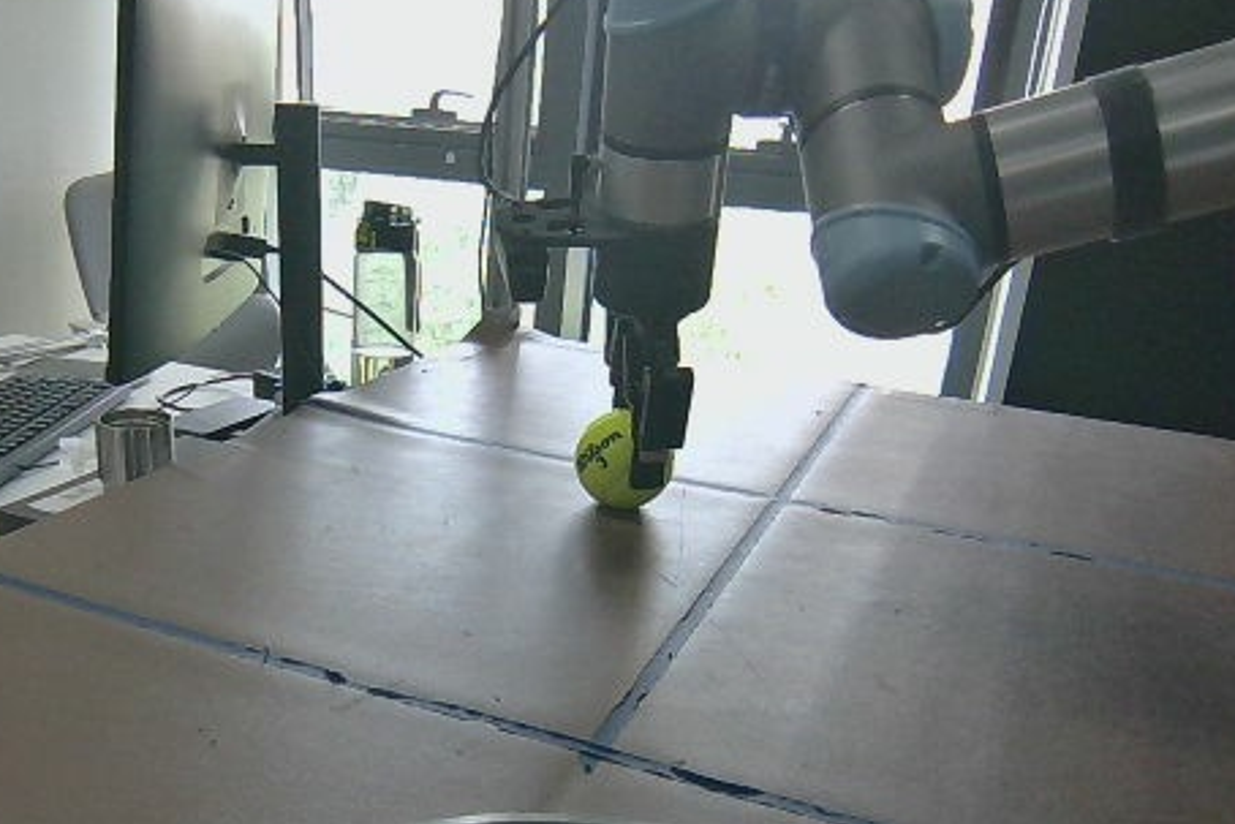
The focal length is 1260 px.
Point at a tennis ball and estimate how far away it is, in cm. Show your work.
Pixel: (605, 447)
Endpoints: (586, 428), (651, 497)
Apparent span = sqrt((651 - 586)**2 + (497 - 428)**2) = 95 px
Real span ~ 6.4 cm
Depth = focal length * real span / apparent span = 1260 * 6.4 / 95 = 84.9 cm
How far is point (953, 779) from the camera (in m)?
0.57
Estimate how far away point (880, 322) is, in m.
0.65
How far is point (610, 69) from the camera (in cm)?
68.7
